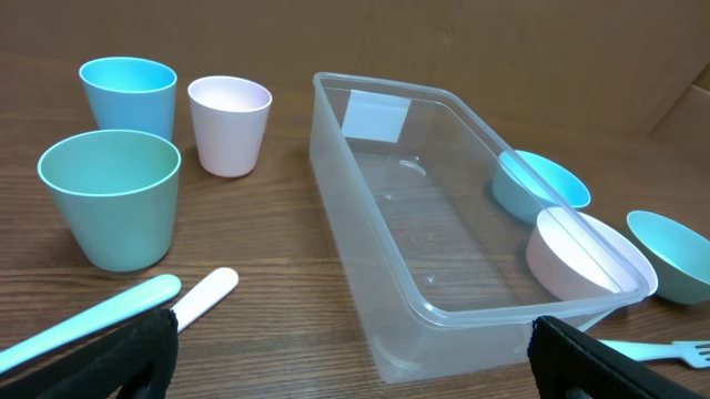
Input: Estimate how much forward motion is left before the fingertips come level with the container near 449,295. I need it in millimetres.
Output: ~185mm.
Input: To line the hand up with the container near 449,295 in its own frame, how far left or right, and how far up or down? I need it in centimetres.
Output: Right: 8.5cm and down: 14.9cm.
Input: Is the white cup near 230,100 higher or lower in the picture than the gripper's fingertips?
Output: Higher.
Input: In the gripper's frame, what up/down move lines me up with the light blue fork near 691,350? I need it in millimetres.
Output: Down: 206mm.
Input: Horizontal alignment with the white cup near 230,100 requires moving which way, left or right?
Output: Left.
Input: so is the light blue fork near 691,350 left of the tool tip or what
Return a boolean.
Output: False
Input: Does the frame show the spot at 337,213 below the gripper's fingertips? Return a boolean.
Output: False.
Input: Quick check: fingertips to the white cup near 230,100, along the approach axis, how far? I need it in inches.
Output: ~12.2in.
